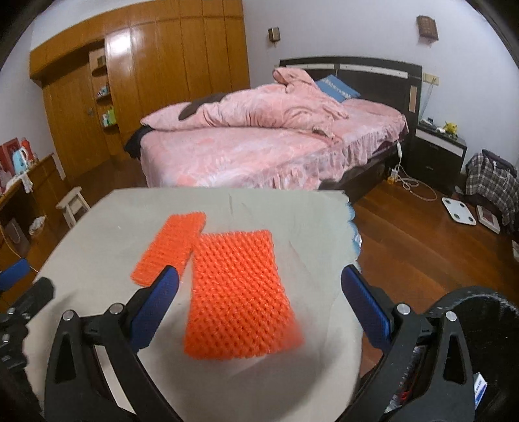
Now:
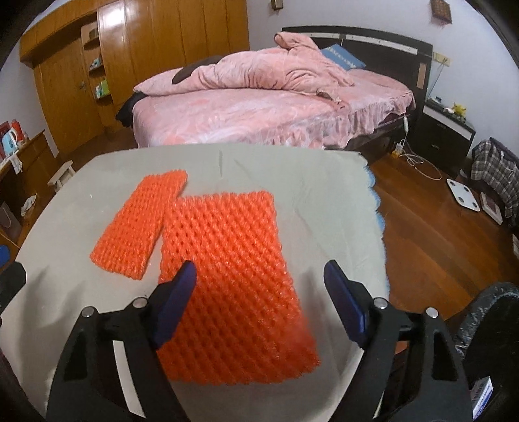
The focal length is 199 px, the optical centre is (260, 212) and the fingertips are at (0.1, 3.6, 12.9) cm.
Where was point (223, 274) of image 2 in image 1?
[238, 286]
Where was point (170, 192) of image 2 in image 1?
[194, 229]
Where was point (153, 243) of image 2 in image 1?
[184, 266]
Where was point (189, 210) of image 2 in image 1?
[212, 243]
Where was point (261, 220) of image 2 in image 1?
[263, 250]
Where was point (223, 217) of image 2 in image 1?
[237, 248]
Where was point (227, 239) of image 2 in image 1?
[240, 263]
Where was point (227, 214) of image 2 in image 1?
[239, 246]
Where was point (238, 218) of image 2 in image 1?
[247, 249]
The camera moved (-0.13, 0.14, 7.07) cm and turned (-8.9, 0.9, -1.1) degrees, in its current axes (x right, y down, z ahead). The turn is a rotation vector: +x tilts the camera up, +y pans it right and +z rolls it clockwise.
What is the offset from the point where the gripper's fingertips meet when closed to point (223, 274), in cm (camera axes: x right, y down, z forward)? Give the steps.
In image 1: (238, 286)
Lens distortion: small
Without the rotation = (238, 286) rotated by (8.9, -0.9, 1.1) degrees = (235, 252)
Disparity in y = 252 - 274 = -22 px
Pixels from centre = 252 - 212 = 40 px
Depth = (focal length * move down - pixels from centre * move ahead) / disparity = (199 * 0.14 - 40 * 7.07) / (-22) = (27.86 - 282.8) / (-22) = -254.94 / (-22) = 11.6 cm
Right of the camera: about -2.3 cm
Down from the camera: about 3.8 cm
From the fingertips = (right, down, depth) - fingertips = (-2.3, 3.8, 11.6) - (0.1, 3.6, 12.9) = (-2.4, 0.2, -1.3) cm
Between the fingers? maybe
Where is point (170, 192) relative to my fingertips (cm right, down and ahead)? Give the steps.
In image 1: (194, 229)
Lens distortion: too large to triangulate
Depth by eye: about 19.0 cm
Right of the camera: about -9.3 cm
Down from the camera: about -2.1 cm
From the fingertips = (right, down, depth) - fingertips = (-9.3, -2.1, 19.0) - (0.1, 3.6, 12.9) = (-9.4, -5.7, 6.1) cm
Between the fingers? no
